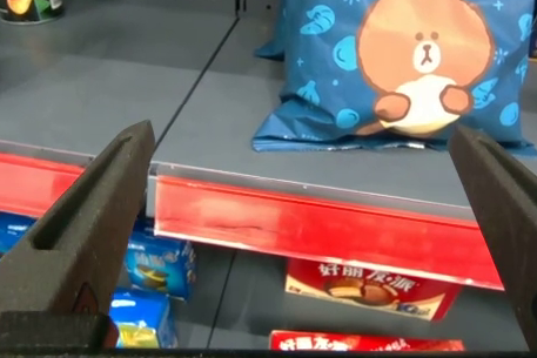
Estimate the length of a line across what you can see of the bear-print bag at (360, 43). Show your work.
Actual span ≈ 20.5 cm
Opposite edges: (268, 43), (528, 43)
Apparent span = 528 - 268 = 260 px
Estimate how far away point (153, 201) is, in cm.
24.4
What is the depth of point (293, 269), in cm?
55.3
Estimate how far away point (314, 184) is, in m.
0.23
